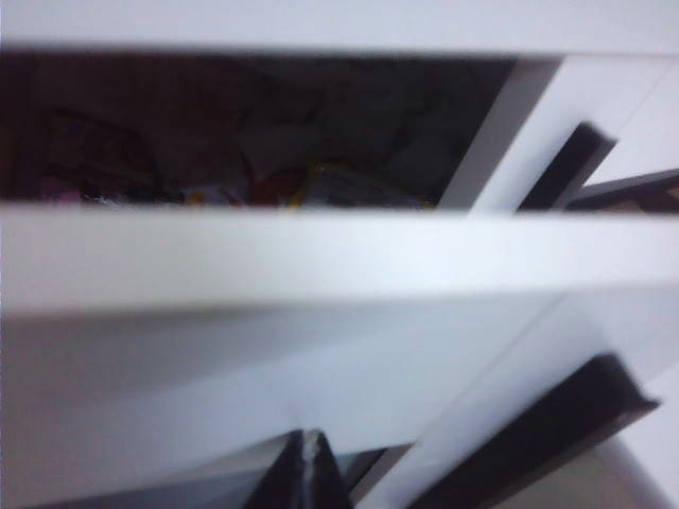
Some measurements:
How far do you reckon the spot at pixel column 196, row 123 is from the spot at pixel column 557, row 165 (cm)? Just the number.
Answer: 52.2
farther from camera: the spot at pixel column 559, row 142 or the spot at pixel column 196, row 123?
Answer: spot at pixel column 196, row 123
I need to know which of the spot at pixel column 167, row 84 and the spot at pixel column 557, row 165 is farther from the camera.
Answer: spot at pixel column 167, row 84
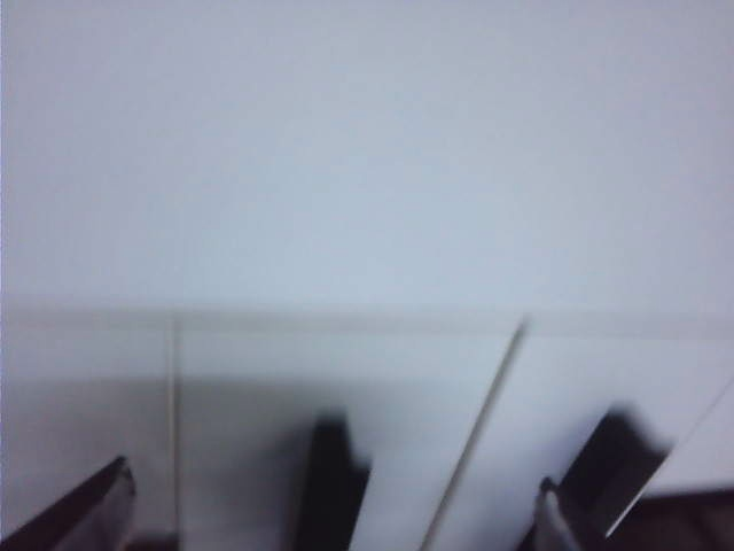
How far do you reckon the spot at pixel column 640, row 130 is from the spot at pixel column 14, row 394 (cm)? Just the number.
Answer: 11.2
